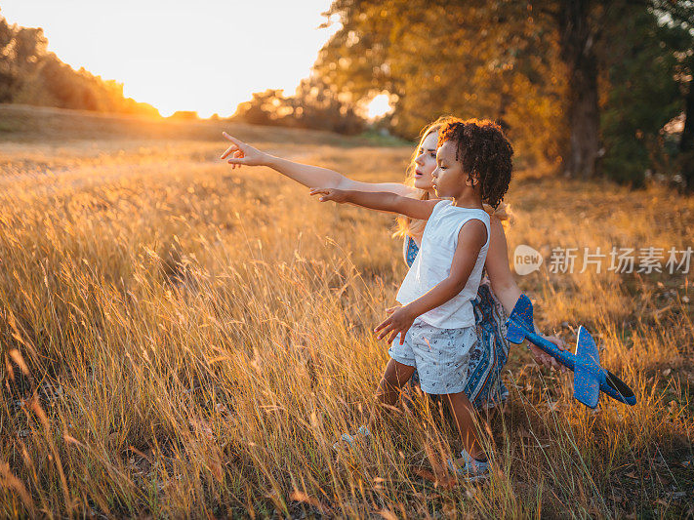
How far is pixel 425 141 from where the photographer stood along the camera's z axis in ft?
7.35

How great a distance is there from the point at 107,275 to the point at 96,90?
159 ft

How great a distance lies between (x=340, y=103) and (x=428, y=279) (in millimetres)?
64979

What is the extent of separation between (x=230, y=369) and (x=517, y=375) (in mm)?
1985

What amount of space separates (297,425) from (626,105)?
1375 cm

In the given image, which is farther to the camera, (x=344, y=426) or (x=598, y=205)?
(x=598, y=205)

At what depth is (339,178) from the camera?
228 centimetres

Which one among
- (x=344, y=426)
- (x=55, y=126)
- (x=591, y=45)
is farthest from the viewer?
(x=55, y=126)

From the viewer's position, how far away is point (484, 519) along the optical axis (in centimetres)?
165

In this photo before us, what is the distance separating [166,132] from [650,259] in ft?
125

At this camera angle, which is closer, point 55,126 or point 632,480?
point 632,480

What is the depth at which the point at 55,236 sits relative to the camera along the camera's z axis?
3.23m

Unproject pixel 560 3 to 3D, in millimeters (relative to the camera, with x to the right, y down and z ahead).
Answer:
(5241, -6303, 10200)

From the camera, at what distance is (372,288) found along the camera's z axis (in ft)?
11.9

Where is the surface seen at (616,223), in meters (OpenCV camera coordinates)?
(4.42, -0.59, 6.84)

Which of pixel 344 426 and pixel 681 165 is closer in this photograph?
pixel 344 426

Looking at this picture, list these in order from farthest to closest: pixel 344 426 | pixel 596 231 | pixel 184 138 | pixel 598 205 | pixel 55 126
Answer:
pixel 184 138 > pixel 55 126 > pixel 598 205 > pixel 596 231 > pixel 344 426

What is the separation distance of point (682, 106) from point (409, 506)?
1259cm

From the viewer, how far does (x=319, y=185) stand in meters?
2.22

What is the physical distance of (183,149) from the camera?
2280 cm

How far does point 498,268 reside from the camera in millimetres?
2047

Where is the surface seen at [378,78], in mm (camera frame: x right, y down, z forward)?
(1565, -9171, 20813)

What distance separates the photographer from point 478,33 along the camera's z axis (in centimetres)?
1059
